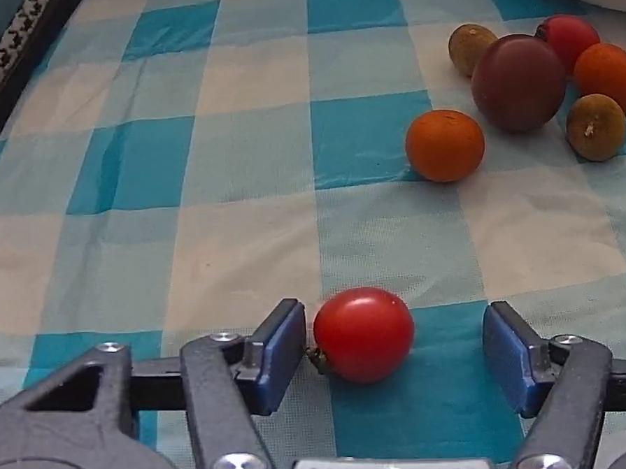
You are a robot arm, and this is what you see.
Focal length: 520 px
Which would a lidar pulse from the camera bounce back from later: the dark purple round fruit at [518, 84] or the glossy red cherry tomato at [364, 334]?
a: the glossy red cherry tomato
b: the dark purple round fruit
b
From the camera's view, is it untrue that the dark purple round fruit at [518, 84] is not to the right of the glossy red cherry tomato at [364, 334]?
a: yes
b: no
a
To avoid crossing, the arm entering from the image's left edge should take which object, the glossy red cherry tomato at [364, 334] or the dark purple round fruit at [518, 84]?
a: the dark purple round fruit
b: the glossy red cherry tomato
b
